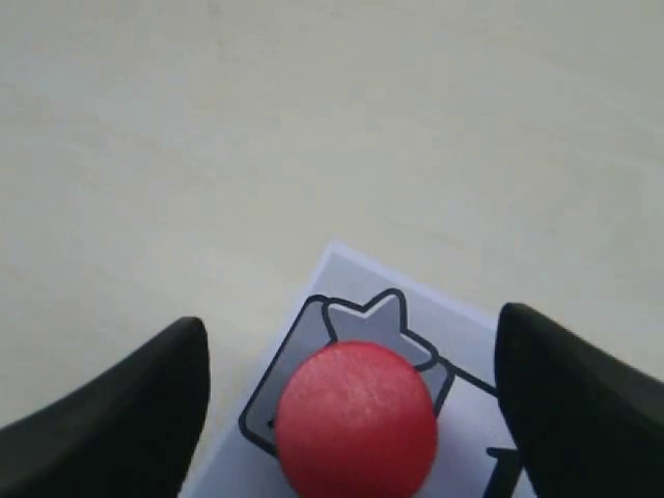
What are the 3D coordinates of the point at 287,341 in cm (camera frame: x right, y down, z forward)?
(-1.4, 3.7, 16.9)

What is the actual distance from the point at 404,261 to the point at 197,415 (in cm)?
8.8

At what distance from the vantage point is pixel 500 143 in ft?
0.616

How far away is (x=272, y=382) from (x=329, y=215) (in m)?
0.061

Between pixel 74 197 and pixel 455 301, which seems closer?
pixel 455 301

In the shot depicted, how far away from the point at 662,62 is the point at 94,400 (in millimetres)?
215

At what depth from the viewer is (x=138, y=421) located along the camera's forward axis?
84 millimetres

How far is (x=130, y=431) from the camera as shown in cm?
8.1

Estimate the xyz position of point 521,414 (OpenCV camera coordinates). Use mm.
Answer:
(39, 38, 106)

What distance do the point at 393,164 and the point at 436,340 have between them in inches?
2.60

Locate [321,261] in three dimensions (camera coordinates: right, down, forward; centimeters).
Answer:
(-0.4, 1.2, 17.8)

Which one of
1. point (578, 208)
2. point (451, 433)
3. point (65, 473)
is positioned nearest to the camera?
point (65, 473)

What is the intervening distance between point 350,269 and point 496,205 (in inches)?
2.19

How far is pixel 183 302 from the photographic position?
0.586ft

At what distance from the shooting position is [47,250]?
0.633 feet

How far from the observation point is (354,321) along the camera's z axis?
0.554 feet

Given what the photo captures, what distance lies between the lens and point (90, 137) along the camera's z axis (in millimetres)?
211

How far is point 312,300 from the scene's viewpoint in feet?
0.568

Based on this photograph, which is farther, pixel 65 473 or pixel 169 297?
pixel 169 297

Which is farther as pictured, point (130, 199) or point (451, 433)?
point (130, 199)

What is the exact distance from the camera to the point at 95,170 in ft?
0.669

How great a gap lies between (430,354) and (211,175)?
0.104 meters

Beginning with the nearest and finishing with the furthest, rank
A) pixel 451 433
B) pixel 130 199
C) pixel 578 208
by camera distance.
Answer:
1. pixel 451 433
2. pixel 578 208
3. pixel 130 199
